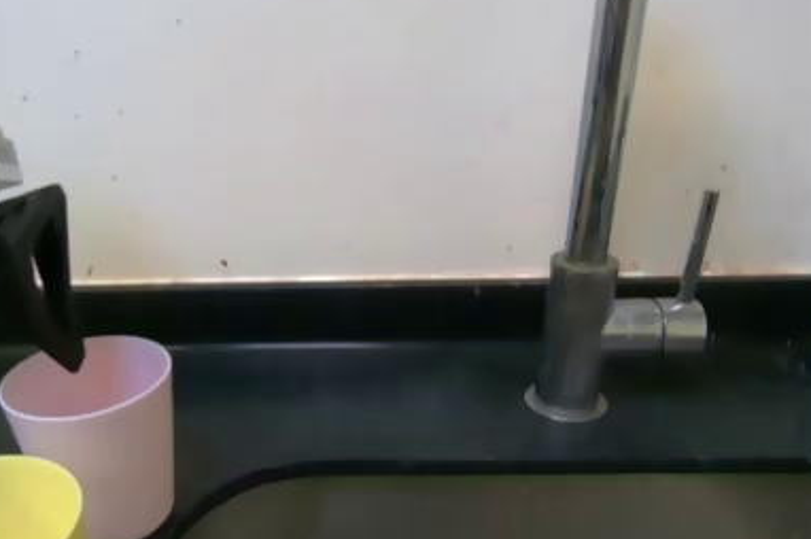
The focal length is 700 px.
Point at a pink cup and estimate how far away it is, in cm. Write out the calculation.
Location: (96, 442)
Endpoints: (19, 444), (172, 439)
Span in the image = √((172 − 19)² + (444 − 439)²) = 153 px
True span ≈ 6.6 cm
Distance from the camera = focal length × true span / span in the image = 700 × 6.6 / 153 = 30.2 cm
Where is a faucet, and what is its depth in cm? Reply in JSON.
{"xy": [595, 321], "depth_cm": 39.2}
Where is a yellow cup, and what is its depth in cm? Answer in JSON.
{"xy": [11, 495], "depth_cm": 26.7}
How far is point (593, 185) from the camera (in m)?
0.376
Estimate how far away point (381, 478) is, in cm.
38.9
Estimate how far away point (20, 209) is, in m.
0.270
